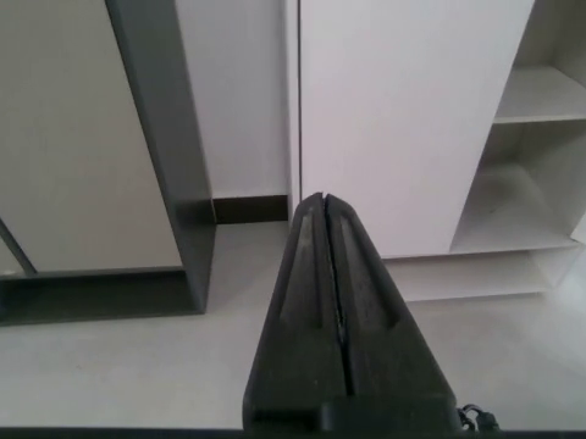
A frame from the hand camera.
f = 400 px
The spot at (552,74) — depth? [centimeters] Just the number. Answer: 66.3
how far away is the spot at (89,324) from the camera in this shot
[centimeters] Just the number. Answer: 69.7
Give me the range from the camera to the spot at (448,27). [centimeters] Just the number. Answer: 41.6
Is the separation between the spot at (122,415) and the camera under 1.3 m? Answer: Yep
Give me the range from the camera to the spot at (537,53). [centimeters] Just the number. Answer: 69.0
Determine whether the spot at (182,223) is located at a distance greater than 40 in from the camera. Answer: Nope
